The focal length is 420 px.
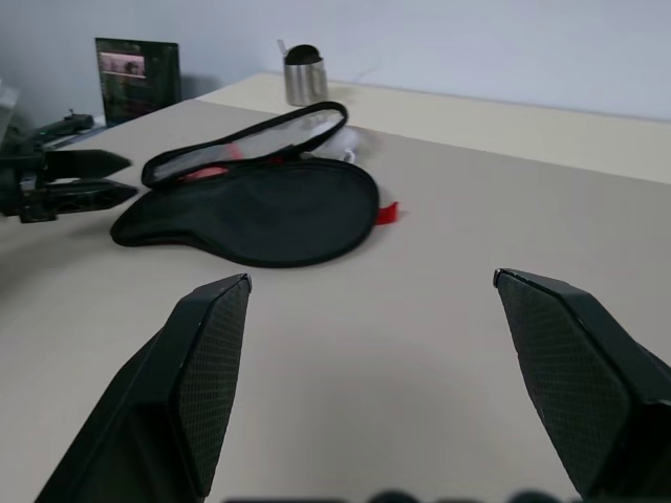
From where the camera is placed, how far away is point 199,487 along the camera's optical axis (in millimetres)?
67

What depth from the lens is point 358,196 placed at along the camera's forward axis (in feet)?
1.410

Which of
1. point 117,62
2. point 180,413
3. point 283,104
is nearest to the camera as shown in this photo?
point 180,413

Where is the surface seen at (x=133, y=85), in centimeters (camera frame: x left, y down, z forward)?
(48.4, -41.3, 102.2)

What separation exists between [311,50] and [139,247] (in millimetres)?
484

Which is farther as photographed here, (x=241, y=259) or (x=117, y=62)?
(x=117, y=62)

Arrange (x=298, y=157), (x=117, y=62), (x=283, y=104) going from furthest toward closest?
(x=117, y=62) > (x=283, y=104) > (x=298, y=157)

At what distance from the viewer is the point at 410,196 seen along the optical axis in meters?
0.443

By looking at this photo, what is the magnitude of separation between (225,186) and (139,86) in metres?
0.717

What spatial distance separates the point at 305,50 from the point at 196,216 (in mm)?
426

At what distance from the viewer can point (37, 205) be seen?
36.5 cm

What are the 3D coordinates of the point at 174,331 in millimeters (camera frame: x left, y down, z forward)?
(26, 13, 70)

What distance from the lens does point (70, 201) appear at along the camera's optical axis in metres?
0.383

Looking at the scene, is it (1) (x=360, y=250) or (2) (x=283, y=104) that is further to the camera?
(2) (x=283, y=104)

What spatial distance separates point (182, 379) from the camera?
0.062 meters

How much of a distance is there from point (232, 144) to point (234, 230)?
22.9cm

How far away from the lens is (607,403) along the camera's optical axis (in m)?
0.063

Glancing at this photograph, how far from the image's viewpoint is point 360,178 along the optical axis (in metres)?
0.457

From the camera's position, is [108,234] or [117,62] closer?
[108,234]

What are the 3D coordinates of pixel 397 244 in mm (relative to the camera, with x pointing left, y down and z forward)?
(-62, -6, 375)

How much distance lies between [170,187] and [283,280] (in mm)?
228

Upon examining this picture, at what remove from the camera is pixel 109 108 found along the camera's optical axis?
1097mm

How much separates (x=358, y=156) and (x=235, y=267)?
24.6 cm
